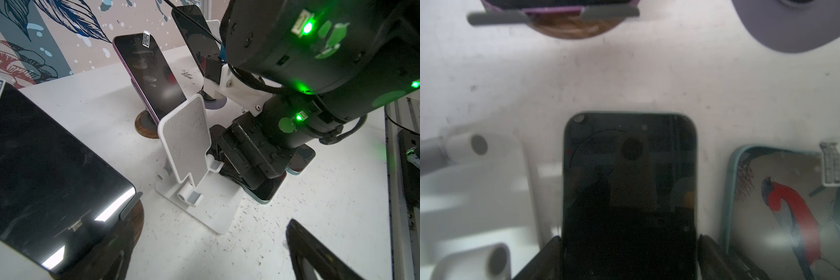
<question>Could you tell me the side and height adjustment to line the gripper up with the dark phone located at column 630, row 181 in centimetres? No need to be exact.</question>
<answer>left: 0 centimetres, up: 3 centimetres</answer>
